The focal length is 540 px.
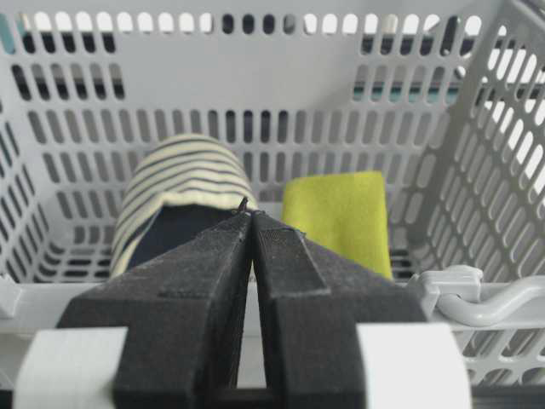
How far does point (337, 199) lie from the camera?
43.9 centimetres

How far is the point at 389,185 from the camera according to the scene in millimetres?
532
